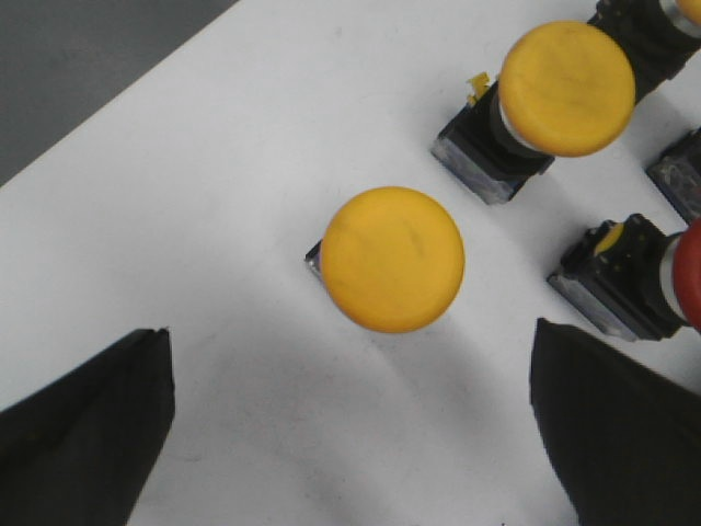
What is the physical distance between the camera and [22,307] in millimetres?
198

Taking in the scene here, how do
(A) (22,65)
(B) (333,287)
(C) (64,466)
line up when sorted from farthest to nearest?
(A) (22,65)
(B) (333,287)
(C) (64,466)

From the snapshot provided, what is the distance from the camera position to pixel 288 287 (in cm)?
20.8

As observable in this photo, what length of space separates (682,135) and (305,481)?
0.691 feet

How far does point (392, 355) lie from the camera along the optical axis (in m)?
0.21

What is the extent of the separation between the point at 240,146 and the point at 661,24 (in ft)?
0.50

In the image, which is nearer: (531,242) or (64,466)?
(64,466)

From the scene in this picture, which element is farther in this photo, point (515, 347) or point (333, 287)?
point (515, 347)

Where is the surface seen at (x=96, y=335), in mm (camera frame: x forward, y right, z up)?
(199, -94, -36)

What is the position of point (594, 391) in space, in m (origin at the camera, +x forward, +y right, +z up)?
(0.088, 0.040, -0.025)

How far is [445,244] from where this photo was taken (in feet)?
0.46

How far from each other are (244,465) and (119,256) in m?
0.09

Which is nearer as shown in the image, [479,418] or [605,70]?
[605,70]

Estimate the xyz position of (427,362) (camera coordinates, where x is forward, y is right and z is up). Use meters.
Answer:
(0.210, 0.030, -0.048)

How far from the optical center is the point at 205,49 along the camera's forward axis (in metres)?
0.21

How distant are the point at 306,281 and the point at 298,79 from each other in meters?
0.08

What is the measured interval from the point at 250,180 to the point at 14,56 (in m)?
0.95

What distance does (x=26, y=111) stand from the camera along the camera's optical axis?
0.93 meters

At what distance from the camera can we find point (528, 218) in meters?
0.22

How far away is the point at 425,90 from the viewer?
222mm

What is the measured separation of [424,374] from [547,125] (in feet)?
0.35

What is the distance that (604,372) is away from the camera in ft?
0.28

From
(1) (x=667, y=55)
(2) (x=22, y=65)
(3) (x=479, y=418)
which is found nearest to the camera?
(1) (x=667, y=55)
